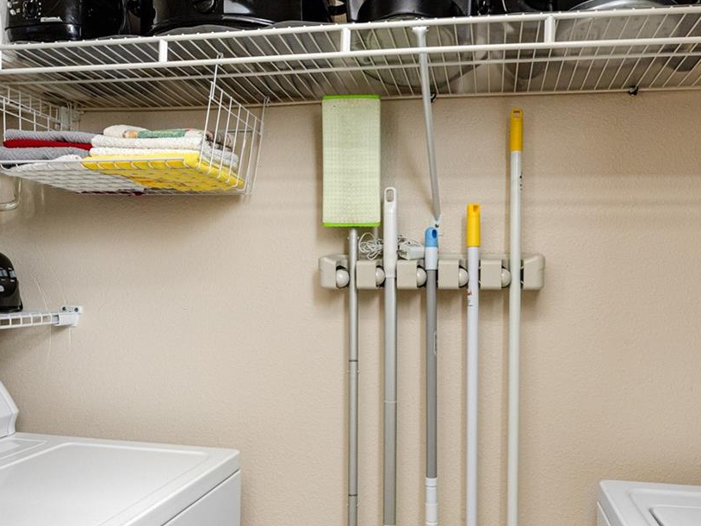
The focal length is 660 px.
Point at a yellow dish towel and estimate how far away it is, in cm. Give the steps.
Position in the image: (171, 172)
Opposite edges: (82, 161), (243, 181)
Span in the image = sqrt((243 - 82)^2 + (181 - 161)^2) = 162 px
True span ≈ 26.4 cm
Distance = focal length * true span / span in the image = 660 * 26.4 / 162 = 107.6 cm
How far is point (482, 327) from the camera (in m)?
1.23
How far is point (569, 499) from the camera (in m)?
1.22
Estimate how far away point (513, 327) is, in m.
1.17
